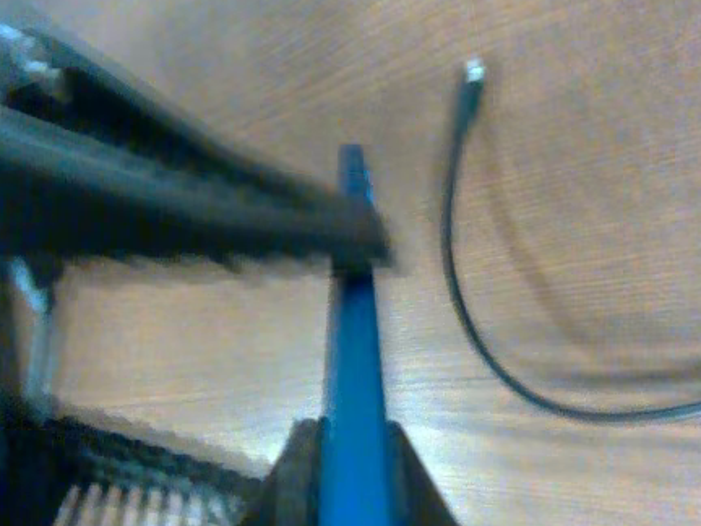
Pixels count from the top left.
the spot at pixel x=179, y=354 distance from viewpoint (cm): 35.7
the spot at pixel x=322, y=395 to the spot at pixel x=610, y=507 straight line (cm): 14.4
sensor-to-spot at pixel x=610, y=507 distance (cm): 20.2
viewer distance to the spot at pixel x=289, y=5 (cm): 28.2
